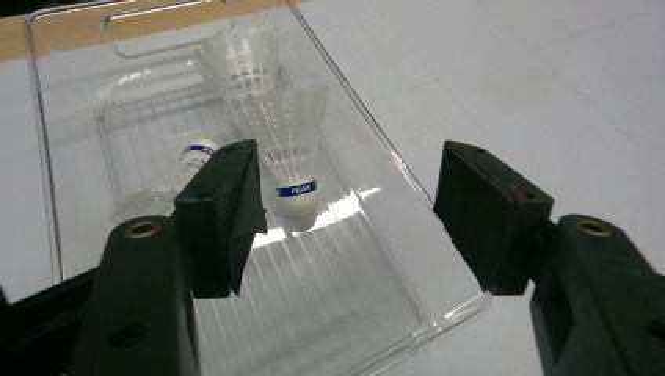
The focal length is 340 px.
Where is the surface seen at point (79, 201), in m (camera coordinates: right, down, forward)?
(-0.170, 0.009, 0.226)

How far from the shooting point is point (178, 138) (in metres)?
0.258

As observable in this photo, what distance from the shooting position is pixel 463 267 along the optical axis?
0.224 m

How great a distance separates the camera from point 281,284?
209 mm

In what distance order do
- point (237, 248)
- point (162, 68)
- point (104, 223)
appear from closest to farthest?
point (237, 248), point (104, 223), point (162, 68)

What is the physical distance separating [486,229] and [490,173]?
0.049 ft

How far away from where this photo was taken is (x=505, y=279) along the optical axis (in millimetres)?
84

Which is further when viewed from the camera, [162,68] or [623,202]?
[162,68]

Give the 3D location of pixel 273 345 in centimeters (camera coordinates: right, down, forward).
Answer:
(-3.4, 8.9, 19.2)

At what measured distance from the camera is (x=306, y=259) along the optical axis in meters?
0.219

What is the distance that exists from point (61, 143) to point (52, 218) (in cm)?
14.1

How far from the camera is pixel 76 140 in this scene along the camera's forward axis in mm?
249

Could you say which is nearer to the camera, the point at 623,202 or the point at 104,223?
the point at 104,223

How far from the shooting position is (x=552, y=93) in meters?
0.317

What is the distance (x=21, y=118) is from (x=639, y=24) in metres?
0.612

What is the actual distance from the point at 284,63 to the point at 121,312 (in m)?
0.289

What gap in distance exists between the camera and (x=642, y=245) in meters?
0.243

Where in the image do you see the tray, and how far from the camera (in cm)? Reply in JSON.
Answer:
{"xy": [337, 271], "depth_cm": 21.6}
